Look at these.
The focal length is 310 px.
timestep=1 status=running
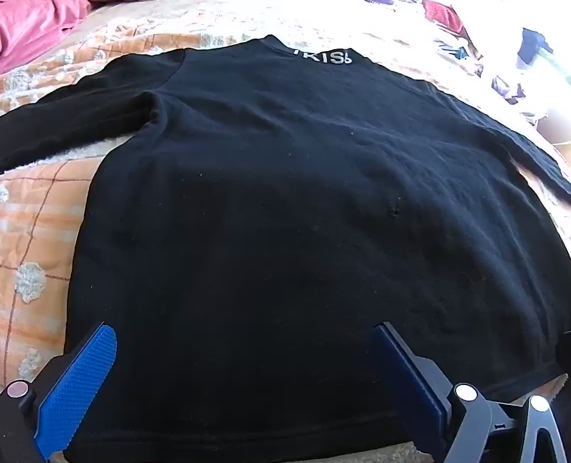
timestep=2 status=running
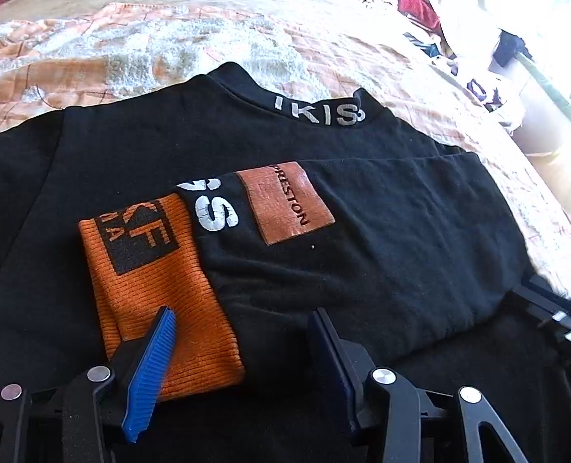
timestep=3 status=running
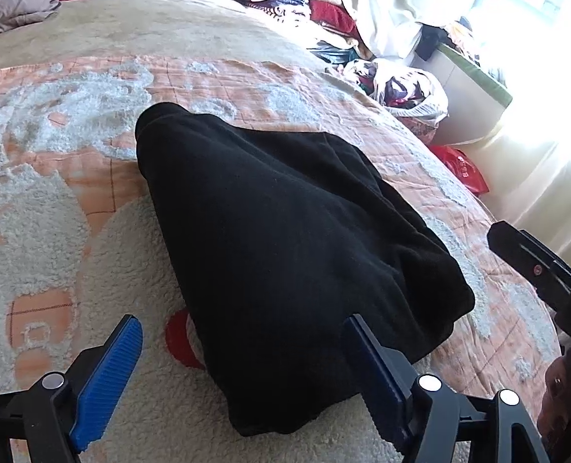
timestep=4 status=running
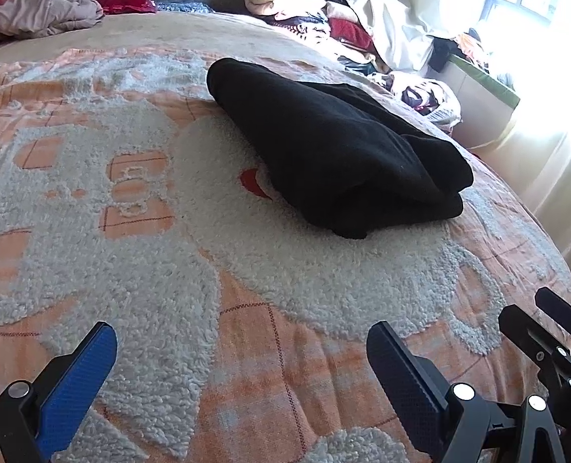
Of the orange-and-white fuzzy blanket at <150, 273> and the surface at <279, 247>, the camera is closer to the orange-and-white fuzzy blanket at <150, 273>.
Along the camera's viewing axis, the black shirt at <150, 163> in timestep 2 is 15.0 centimeters out.
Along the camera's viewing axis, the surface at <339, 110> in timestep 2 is 23.5 centimeters out.
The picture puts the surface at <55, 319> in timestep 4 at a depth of 10.9 centimeters.
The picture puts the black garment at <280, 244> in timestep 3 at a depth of 15.7 centimeters.
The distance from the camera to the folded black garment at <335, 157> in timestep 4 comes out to 18.2 centimeters.
